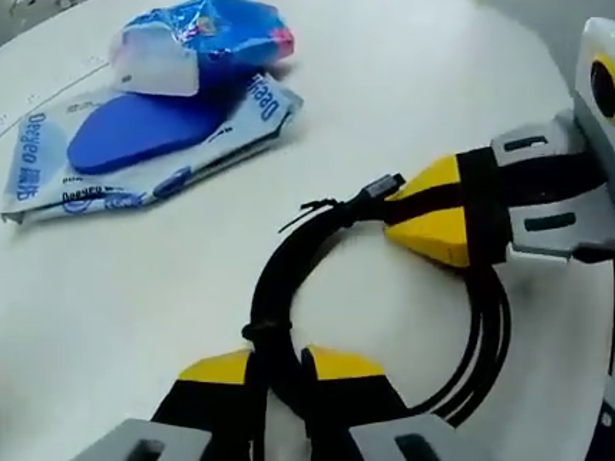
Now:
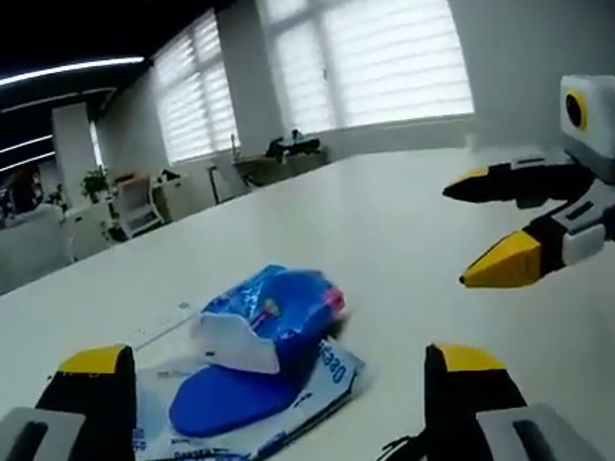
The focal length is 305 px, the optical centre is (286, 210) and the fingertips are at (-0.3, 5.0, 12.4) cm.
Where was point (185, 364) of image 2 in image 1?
[99, 94]
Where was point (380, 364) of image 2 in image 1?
[318, 118]
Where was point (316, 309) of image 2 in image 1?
[258, 41]
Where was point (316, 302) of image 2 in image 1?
[260, 35]
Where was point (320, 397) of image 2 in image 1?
[241, 133]
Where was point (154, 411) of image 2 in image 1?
[54, 149]
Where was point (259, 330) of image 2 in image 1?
[185, 42]
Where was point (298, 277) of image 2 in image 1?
[246, 5]
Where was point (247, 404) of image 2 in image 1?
[153, 135]
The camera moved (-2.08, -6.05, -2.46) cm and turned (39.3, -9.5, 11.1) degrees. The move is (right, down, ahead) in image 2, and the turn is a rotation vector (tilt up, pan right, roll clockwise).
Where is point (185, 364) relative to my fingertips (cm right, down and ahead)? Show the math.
Same point in image 1: (99, 94)
Lens distortion: too large to triangulate
Depth ≈ 26.1 cm
Right of the camera ≈ -9.9 cm
Down from the camera ≈ 15.1 cm
Offset = (right, down, depth) - fingertips = (-9.9, 15.1, 26.1) - (-0.3, 5.0, 12.4) = (-9.6, 10.1, 13.7) cm
Would closing now pinch that exact spot? no
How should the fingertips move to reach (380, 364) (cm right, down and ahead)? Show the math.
Same point in image 1: (318, 118)
Lens distortion: too large to triangulate
Depth ≈ 24.3 cm
Right of the camera ≈ 8.6 cm
Down from the camera ≈ 13.9 cm
Offset = (right, down, depth) - fingertips = (8.6, 13.9, 24.3) - (-0.3, 5.0, 12.4) = (8.9, 8.9, 11.9) cm
Would closing now pinch that exact spot? no
